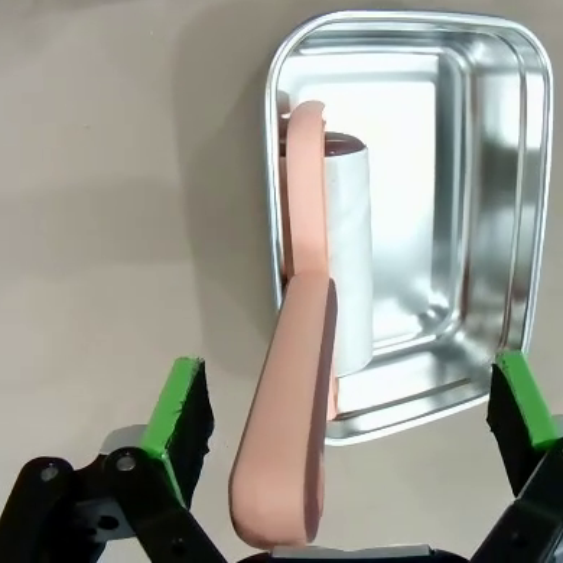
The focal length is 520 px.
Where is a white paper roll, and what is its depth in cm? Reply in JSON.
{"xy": [348, 155], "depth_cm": 19.7}
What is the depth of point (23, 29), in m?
0.180
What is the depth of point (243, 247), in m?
0.243
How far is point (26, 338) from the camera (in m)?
0.215
